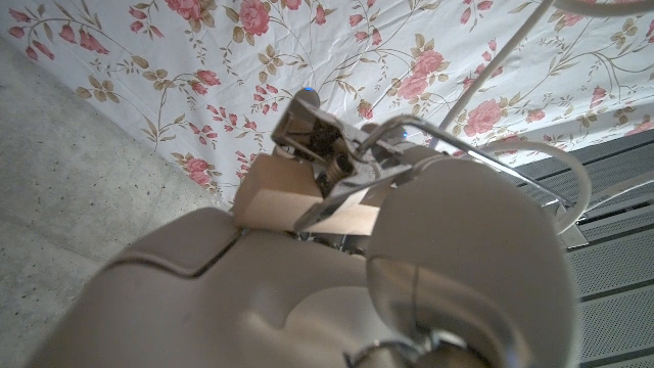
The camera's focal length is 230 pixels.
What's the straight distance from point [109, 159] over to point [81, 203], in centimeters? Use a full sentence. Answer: The direct distance between point [109, 159] and point [81, 203] works out to 12.4 centimeters.
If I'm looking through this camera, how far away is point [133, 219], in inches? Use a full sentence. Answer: The distance from the camera to point [133, 219] is 22.0 inches.
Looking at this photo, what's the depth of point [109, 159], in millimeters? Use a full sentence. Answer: Point [109, 159] lies at roughly 545 millimeters from the camera.
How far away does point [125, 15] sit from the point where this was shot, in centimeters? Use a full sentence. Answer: In this image, the depth of point [125, 15] is roughly 36.1 centimeters.
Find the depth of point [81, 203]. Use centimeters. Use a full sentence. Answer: In this image, the depth of point [81, 203] is roughly 46.6 centimeters.
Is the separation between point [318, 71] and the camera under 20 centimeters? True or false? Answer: False
